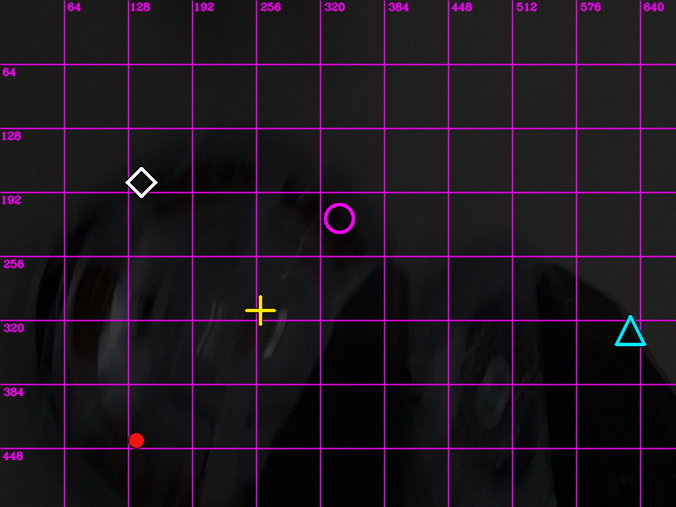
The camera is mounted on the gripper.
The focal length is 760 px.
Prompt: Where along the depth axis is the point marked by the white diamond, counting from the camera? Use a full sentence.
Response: The point marked by the white diamond lies at roughly 6.5 inches from the camera.

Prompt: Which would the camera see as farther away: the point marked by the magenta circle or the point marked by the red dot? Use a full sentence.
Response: As for the point marked by the magenta circle and the point marked by the red dot, the farther away is the point marked by the magenta circle.

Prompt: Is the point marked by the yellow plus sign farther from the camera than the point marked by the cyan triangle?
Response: yes

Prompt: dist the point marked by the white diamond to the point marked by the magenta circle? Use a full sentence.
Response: The 3D distance between the point marked by the white diamond and the point marked by the magenta circle comes to 1.9 inches.

